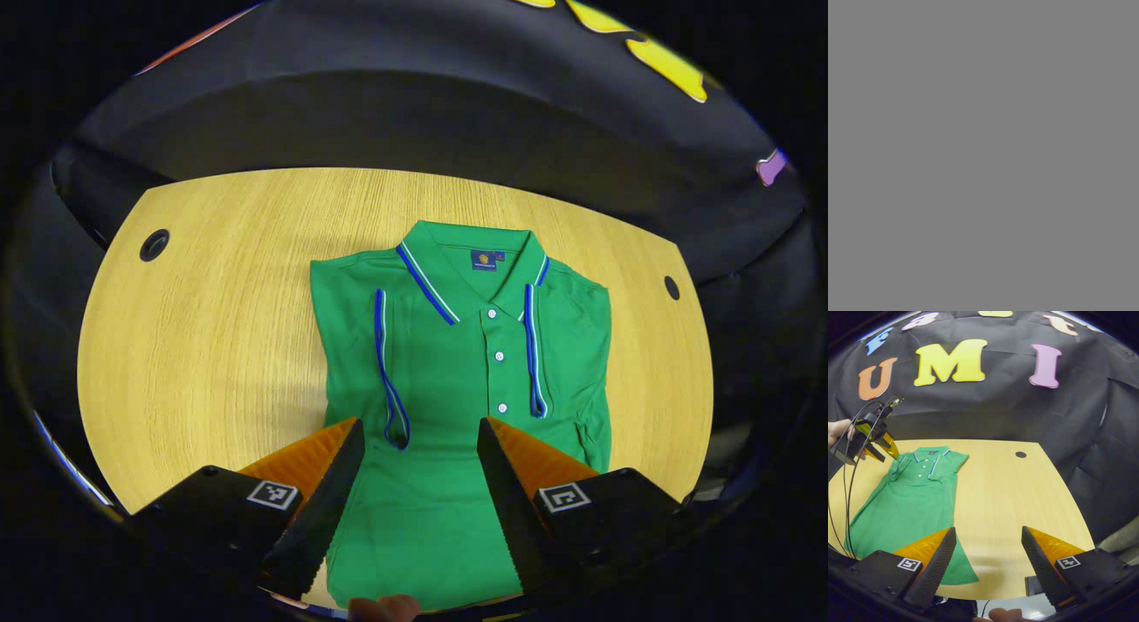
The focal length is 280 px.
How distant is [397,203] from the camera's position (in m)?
0.311

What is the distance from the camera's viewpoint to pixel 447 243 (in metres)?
0.284

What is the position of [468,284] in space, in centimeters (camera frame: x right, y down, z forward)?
(5.4, -3.0, 27.0)

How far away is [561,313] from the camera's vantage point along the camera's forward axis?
26.8 cm

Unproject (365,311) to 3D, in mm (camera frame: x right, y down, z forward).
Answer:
(-43, 1, 237)

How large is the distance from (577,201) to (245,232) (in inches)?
18.70

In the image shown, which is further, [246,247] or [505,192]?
[505,192]

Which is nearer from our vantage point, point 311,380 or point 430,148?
point 311,380

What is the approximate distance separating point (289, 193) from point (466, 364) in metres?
0.312

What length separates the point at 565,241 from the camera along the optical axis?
32.5 centimetres

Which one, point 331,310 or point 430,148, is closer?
point 331,310

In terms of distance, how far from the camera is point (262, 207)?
0.941 feet

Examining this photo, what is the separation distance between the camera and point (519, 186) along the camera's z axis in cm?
34.6

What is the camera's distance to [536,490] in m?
0.065

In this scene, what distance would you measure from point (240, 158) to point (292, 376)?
0.347m

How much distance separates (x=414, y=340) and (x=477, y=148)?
10.96 inches

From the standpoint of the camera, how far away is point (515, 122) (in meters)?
0.233

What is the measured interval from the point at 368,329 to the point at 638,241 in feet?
1.616

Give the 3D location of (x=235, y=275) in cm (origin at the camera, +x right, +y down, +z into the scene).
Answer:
(-19.1, -4.4, 24.7)

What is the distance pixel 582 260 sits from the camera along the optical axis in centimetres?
31.5

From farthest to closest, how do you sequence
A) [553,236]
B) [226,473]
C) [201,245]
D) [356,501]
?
[553,236], [201,245], [356,501], [226,473]

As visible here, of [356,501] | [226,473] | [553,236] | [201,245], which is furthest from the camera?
[553,236]

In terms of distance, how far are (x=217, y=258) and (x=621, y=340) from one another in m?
0.497
